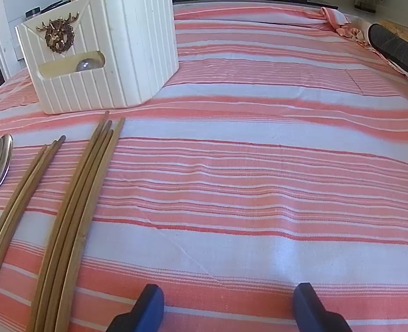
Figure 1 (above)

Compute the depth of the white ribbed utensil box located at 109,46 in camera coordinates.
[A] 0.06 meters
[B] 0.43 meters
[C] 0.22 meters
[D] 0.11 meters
[C]
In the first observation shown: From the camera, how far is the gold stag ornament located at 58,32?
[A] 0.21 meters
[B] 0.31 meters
[A]
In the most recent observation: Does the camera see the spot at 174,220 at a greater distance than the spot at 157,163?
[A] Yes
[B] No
[B]
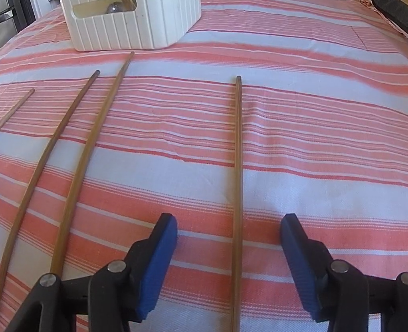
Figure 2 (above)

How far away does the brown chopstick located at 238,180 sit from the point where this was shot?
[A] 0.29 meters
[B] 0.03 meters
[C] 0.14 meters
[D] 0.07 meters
[C]
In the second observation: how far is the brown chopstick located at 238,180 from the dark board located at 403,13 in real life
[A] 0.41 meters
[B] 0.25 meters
[A]
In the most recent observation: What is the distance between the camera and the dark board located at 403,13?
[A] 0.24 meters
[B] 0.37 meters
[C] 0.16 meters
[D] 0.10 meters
[A]
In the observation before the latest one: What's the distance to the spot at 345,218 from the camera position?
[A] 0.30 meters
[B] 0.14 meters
[B]
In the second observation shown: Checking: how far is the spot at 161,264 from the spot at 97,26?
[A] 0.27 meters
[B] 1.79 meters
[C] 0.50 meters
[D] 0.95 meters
[A]
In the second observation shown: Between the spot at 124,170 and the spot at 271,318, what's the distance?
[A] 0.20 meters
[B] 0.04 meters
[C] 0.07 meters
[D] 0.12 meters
[D]
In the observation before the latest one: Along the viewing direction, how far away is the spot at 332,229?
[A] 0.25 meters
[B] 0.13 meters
[B]
